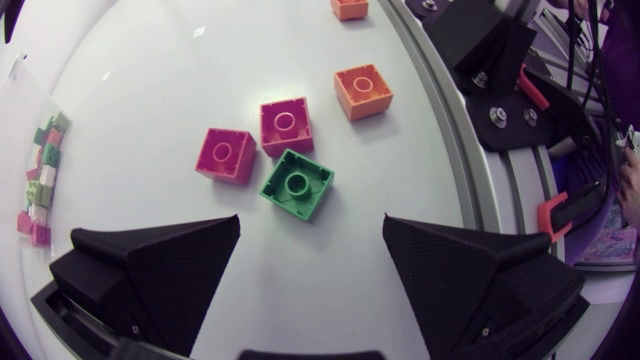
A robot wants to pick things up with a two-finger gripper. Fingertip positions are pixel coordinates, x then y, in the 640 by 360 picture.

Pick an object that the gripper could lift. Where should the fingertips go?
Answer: [[323, 106], [399, 103]]

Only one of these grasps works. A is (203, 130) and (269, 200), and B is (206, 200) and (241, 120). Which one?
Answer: B

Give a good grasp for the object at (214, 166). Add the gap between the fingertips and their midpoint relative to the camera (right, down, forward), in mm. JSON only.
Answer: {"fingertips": [[225, 219], [239, 112]], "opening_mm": 81, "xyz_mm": [-56, -1, 153]}

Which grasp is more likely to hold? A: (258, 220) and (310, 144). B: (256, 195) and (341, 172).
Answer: B

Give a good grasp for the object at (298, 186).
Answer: [[256, 209], [344, 172]]

